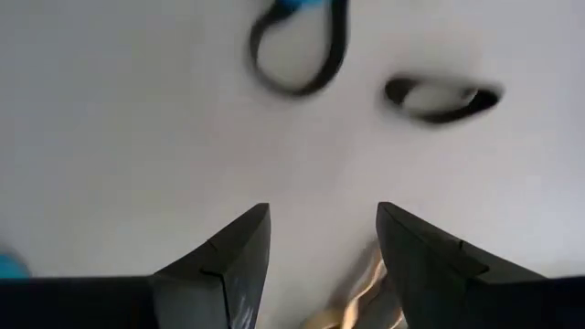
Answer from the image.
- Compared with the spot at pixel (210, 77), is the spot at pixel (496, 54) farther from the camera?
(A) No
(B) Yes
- (B) Yes
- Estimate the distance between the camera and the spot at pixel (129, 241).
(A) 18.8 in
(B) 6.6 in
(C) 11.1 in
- (B) 6.6 in
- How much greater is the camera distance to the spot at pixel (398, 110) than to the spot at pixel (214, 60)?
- 1.2 in
